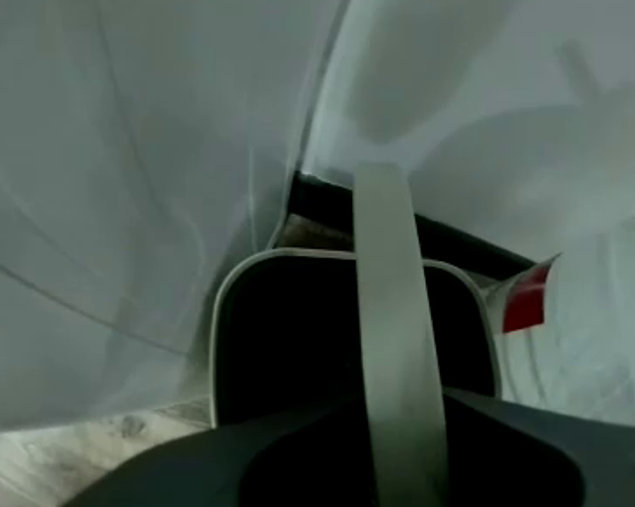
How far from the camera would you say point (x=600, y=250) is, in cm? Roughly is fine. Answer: 14
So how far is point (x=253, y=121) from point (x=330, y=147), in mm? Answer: 190
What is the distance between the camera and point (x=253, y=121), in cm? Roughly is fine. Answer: 15
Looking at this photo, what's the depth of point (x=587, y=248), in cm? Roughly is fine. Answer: 16
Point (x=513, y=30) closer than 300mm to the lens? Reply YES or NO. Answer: YES
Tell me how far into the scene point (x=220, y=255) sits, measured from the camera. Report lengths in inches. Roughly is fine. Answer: 8
